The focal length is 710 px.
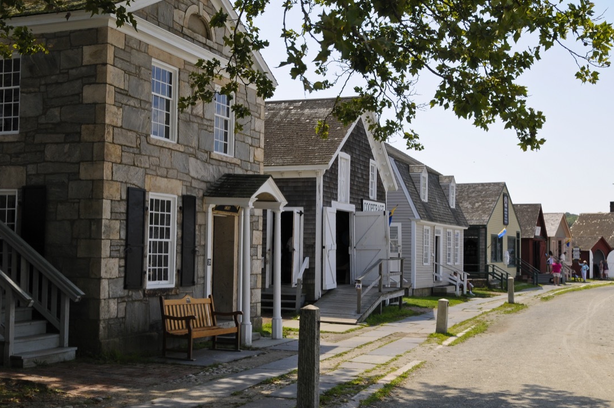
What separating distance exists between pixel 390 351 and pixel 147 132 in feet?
20.4

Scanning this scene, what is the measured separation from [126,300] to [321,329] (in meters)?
6.38

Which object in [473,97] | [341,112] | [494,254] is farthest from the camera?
[494,254]

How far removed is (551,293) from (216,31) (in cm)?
2533

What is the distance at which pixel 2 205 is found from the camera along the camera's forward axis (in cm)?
1261

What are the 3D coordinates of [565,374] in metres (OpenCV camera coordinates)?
(4.18, 2.76, 11.53)

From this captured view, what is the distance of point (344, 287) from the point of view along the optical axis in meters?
23.3

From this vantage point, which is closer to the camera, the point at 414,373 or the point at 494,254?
the point at 414,373

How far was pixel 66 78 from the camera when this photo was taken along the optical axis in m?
12.1

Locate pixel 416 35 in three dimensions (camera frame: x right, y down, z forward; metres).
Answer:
(1.66, -2.56, 10.79)

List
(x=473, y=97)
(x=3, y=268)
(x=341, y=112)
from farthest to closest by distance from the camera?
(x=341, y=112) > (x=3, y=268) > (x=473, y=97)

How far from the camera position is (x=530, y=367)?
40.3 feet

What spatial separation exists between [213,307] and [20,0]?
628 cm

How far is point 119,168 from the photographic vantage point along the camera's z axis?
39.4 ft

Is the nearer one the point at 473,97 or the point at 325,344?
the point at 473,97

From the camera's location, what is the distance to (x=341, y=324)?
738 inches

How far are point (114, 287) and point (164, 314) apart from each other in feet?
3.14

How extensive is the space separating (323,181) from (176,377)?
12.3 meters

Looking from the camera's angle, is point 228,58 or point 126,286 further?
point 228,58

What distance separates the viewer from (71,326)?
11.7m

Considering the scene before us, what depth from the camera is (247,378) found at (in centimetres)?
1050

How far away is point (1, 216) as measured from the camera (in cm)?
1261

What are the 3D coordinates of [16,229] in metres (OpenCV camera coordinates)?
(-4.99, 0.44, 12.31)
